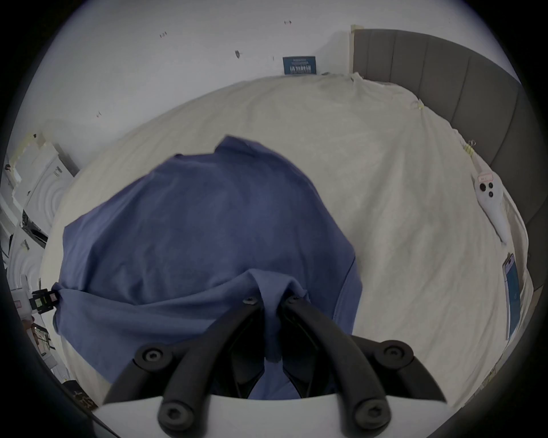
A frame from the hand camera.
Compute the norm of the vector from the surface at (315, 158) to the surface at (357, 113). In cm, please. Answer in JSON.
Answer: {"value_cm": 18.7}
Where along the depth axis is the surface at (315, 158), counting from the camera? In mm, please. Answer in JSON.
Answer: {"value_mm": 200}
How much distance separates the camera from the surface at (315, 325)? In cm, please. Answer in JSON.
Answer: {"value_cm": 6.1}
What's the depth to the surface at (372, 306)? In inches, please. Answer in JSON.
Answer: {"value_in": 4.2}
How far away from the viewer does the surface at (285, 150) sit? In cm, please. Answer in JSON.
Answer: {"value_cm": 21.6}
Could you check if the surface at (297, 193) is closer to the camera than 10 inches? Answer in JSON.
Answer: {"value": true}
